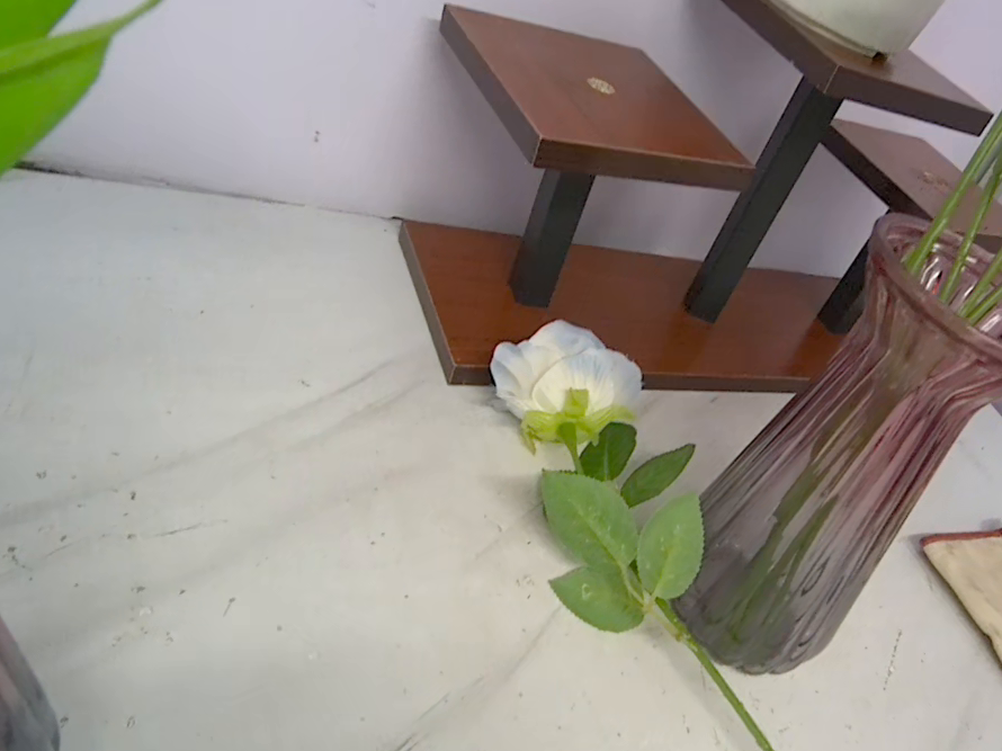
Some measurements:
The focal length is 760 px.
Cutting the print down the middle and keeping only the right piece, would you still have most of the slim ribbed vase at (856, 477)?
yes

Which side of the white rose at (563, 370), right or left from the camera's view, is farther from the slim ribbed vase at (856, 477) for a hand to reach in?
left

